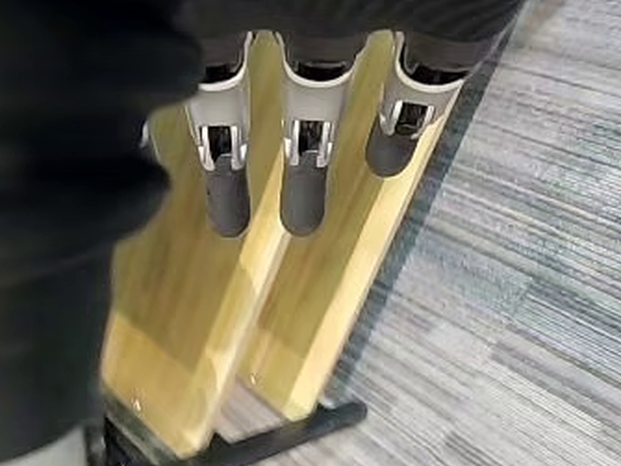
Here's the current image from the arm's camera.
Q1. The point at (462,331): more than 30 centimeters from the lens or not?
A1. Yep.

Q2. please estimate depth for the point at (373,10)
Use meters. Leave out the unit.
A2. 0.082

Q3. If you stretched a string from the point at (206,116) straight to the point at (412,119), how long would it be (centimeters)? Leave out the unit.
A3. 5.3

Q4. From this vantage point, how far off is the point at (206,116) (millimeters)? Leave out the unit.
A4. 142

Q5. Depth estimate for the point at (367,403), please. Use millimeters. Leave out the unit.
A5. 703

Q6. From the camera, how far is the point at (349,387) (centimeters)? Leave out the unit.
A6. 72.0

